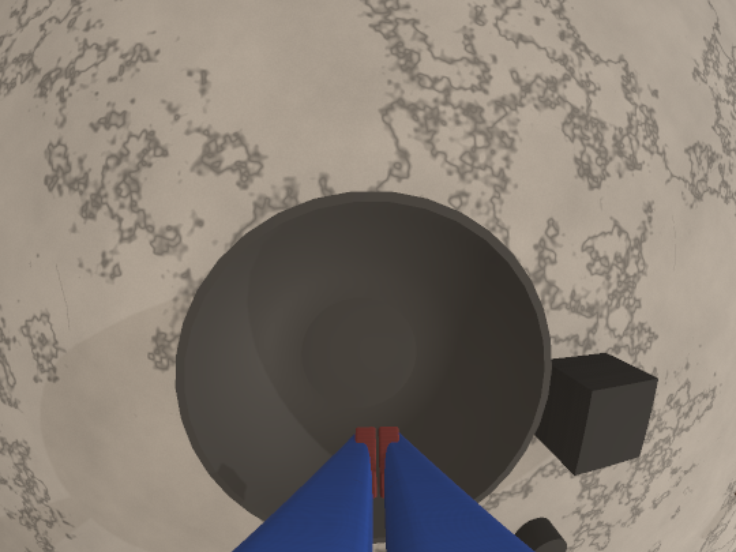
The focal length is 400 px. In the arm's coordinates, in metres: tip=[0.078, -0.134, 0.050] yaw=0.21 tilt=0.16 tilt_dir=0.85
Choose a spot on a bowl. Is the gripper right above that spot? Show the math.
Bowl: at (361, 348)
Where the gripper would land: (357, 367)
Error right in the picture ≈ 0.002 m
Error up in the picture ≈ 0.008 m
Picture right, in the arm's axes = (cos(yaw), sin(yaw)) = (cos(0.21), sin(0.21)) = (0.978, 0.208)
Picture up, in the arm's axes = (-sin(yaw), cos(yaw)) = (-0.208, 0.978)
Move = error right × picture right + error up × picture up = 0.002 × (0.978, 0.208) + 0.008 × (-0.208, 0.978) = (0.000, 0.008) m
New position = tip + move = (0.078, -0.134) + (0.000, 0.008) = (0.078, -0.126) m
Length of the move = √(0.000² + 0.008²) = 0.008 m
Lined up (within 0.02 m)? 0.008 < 0.02, so yes
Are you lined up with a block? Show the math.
Block: at (596, 412)
Where the gripper would land: (357, 367)
Error right in the picture ≈ 0.093 m
Error up in the picture ≈ -0.016 m
Picture right, in the arm's axes = (cos(yaw), sin(yaw)) = (cos(0.21), sin(0.21)) = (0.978, 0.208)
Picture up, in the arm's axes = (-sin(yaw), cos(yaw)) = (-0.208, 0.978)
Move = error right × picture right + error up × picture up = 0.093 × (0.978, 0.208) + (-0.016) × (-0.208, 0.978) = (0.094, 0.004) m
New position = tip + move = (0.078, -0.134) + (0.094, 0.004) = (0.172, -0.130) m
Length of the move = √(0.094² + 0.004²) = 0.094 m
Lined up (within 0.02 m)? 0.094 ≥ 0.02, so no
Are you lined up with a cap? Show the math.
Cap: at (543, 539)
Where the gripper would land: (357, 367)
Error right in the picture ≈ 0.098 m
Error up in the picture ≈ -0.108 m
Picture right, in the arm's axes = (cos(yaw), sin(yaw)) = (cos(0.21), sin(0.21)) = (0.978, 0.208)
Picture up, in the arm's axes = (-sin(yaw), cos(yaw)) = (-0.208, 0.978)
Move = error right × picture right + error up × picture up = 0.098 × (0.978, 0.208) + (-0.108) × (-0.208, 0.978) = (0.118, -0.085) m
New position = tip + move = (0.078, -0.134) + (0.118, -0.085) = (0.196, -0.219) m
Length of the move = √(0.118² + (-0.085)²) = 0.145 m
Lined up (within 0.02 m)? 0.145 ≥ 0.02, so no
